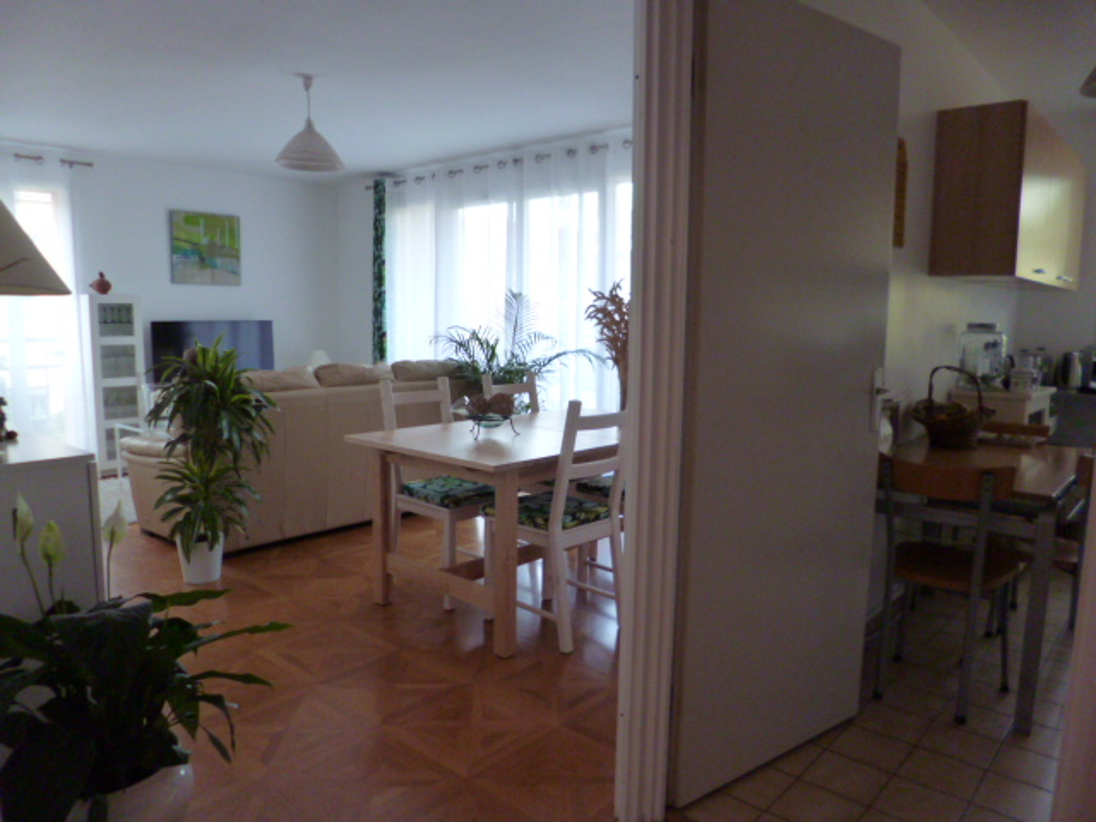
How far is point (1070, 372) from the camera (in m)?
4.12
